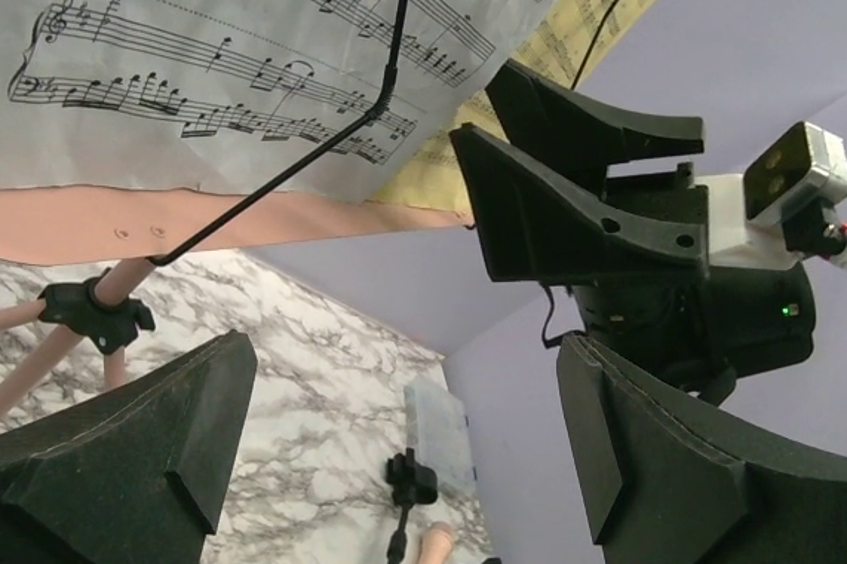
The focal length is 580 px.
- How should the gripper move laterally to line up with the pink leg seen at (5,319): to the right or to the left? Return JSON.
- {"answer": "left"}
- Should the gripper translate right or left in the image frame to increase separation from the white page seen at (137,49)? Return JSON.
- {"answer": "right"}
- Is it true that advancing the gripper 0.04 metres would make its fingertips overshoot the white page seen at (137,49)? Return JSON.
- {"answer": false}
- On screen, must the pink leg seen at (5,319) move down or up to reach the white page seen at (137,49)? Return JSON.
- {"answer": "up"}
